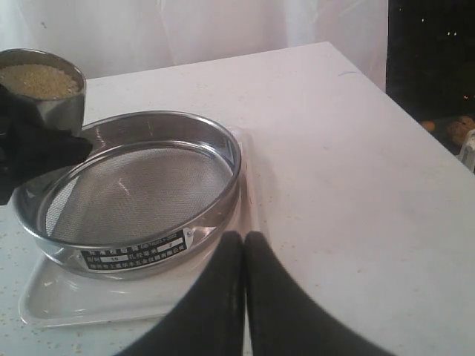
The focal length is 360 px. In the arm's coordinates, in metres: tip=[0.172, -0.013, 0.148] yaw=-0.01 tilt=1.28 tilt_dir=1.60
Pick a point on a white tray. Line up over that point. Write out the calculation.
White tray: pixel (89, 306)
Where the gripper would land: below the image
Error right in the image ≈ -0.133 m
Error up in the image ≈ 0.091 m
Image right, in the arm's axes = (cos(yaw), sin(yaw)) = (cos(-0.01), sin(-0.01)) = (1.000, -0.010)
Image up, in the arm's axes = (-sin(yaw), cos(yaw)) = (0.010, 1.000)
Move = error right × image right + error up × image up = -0.133 × (1.000, -0.010) + 0.091 × (0.010, 1.000) = (-0.132, 0.092) m
Goal = tip + move = (0.172, -0.013) + (-0.132, 0.092) = (0.040, 0.079) m
Distance to move = √((-0.132)² + 0.092²) = 0.161 m
Lined up to begin with (within 0.02 m)? 0.161 ≥ 0.02, so no
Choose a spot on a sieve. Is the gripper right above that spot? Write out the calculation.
Sieve: pixel (148, 253)
Where the gripper would land: below the image
Error right in the image ≈ -0.081 m
Error up in the image ≈ 0.112 m
Image right, in the arm's axes = (cos(yaw), sin(yaw)) = (cos(-0.01), sin(-0.01)) = (1.000, -0.010)
Image up, in the arm's axes = (-sin(yaw), cos(yaw)) = (0.010, 1.000)
Move = error right × image right + error up × image up = -0.081 × (1.000, -0.010) + 0.112 × (0.010, 1.000) = (-0.080, 0.113) m
Goal = tip + move = (0.172, -0.013) + (-0.080, 0.113) = (0.092, 0.100) m
Distance to move = √((-0.080)² + 0.113²) = 0.138 m
Lined up (within 0.02 m)? 0.138 ≥ 0.02, so no
